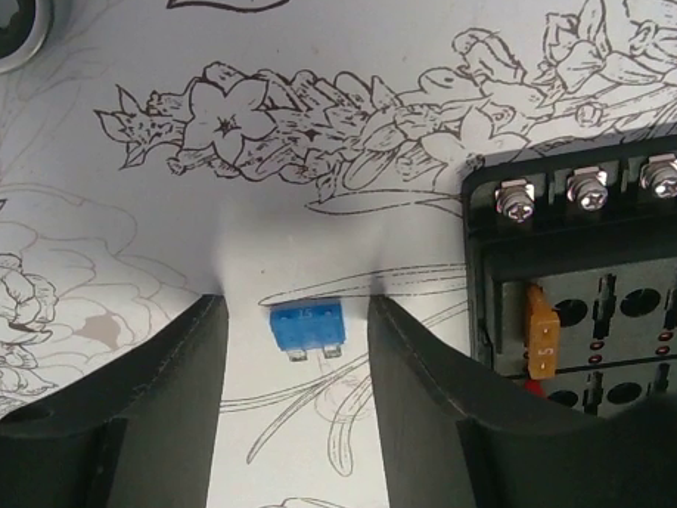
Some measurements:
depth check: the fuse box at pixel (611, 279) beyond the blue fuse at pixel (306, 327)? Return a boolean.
false

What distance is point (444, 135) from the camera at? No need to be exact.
12 centimeters or so.

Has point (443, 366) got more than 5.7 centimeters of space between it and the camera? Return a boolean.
true

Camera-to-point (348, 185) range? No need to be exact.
It's 13 centimeters away.

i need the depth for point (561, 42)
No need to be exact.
It's roughly 11 centimeters from the lens.

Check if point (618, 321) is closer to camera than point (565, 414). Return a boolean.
false

